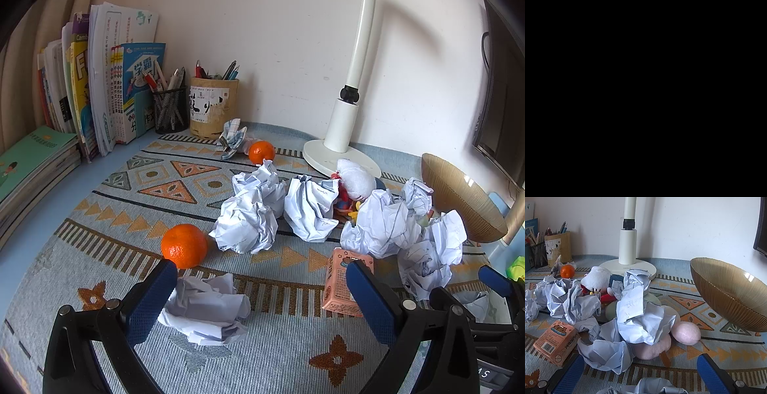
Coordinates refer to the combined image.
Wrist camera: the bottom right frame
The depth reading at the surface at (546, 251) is 34.8 centimeters.
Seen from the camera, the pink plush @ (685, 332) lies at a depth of 15.8 centimeters.
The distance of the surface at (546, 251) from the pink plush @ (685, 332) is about 46.8 centimeters.
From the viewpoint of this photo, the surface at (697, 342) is 17.4 centimeters away.
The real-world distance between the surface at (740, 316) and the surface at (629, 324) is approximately 16.1 centimeters.
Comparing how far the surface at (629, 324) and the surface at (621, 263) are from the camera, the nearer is the surface at (629, 324).
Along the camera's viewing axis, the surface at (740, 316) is 16.3 centimeters out.
